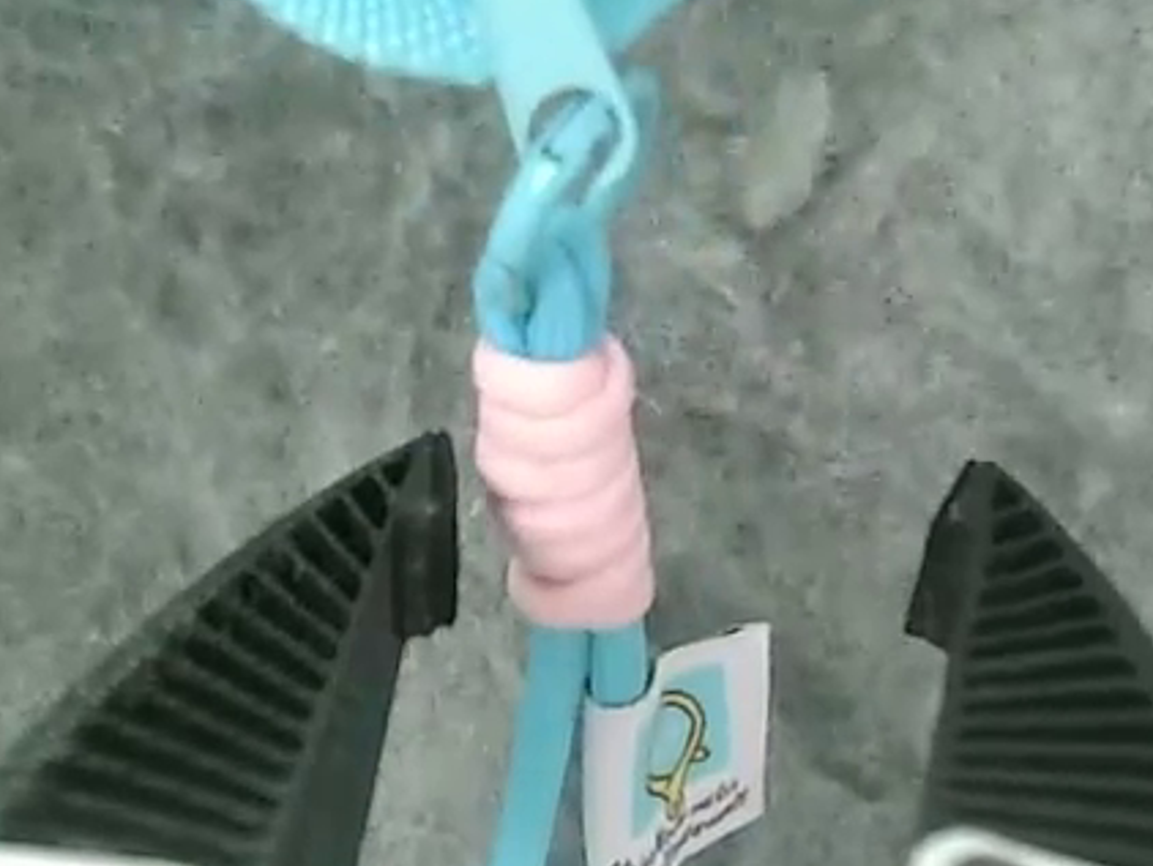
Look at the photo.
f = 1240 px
> Can you estimate how wide the pink bead actually is, in cm? Use a full sentence.
The pink bead measures 1.5 centimeters across.
> How far is the pink bead from where the picture was taken, in cm? Use a full sentence.
The pink bead has a depth from the camera of 11.8 centimeters.
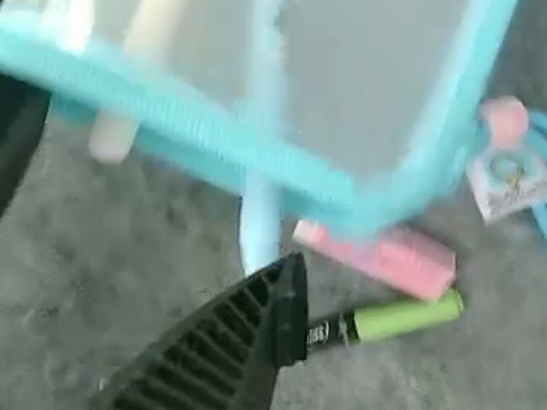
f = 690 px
> Can you estimate how wide the small tag actually is, in cm? Use a full sentence.
The small tag measures 2.8 centimeters across.
> How far is the small tag from where the picture was taken, in cm? Use a full sentence.
The small tag has a depth from the camera of 25.5 centimeters.
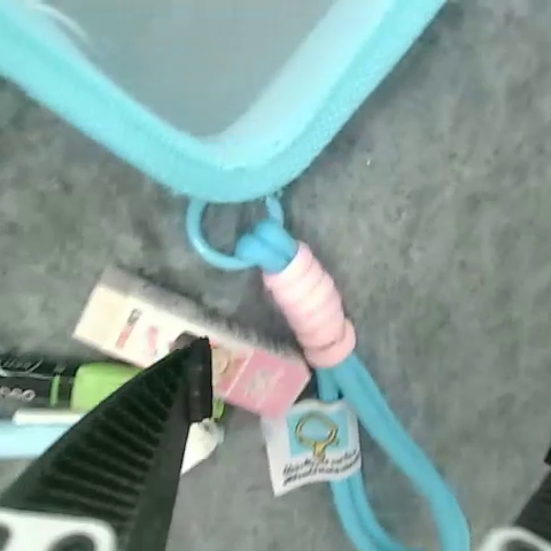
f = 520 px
> Can you estimate how wide the small white tag actually is, in cm? Use a full sentence.
The small white tag measures 3.0 centimeters across.
> How far is the small white tag from where the picture was taken, in cm? Use a full sentence.
The small white tag has a depth from the camera of 16.7 centimeters.
